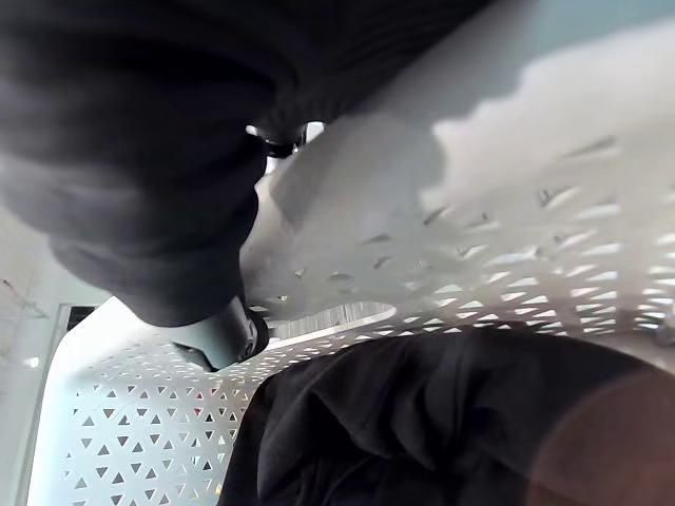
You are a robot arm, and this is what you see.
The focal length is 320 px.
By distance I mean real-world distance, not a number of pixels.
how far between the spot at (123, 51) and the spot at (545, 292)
about 11.8 cm
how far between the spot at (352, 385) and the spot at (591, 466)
about 8.5 cm
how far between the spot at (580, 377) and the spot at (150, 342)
about 16.5 cm
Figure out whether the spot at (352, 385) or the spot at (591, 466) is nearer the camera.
the spot at (591, 466)
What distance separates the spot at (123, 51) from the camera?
about 3.4 cm
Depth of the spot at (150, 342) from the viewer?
about 13.2 cm
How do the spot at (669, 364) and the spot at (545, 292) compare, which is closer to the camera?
the spot at (545, 292)
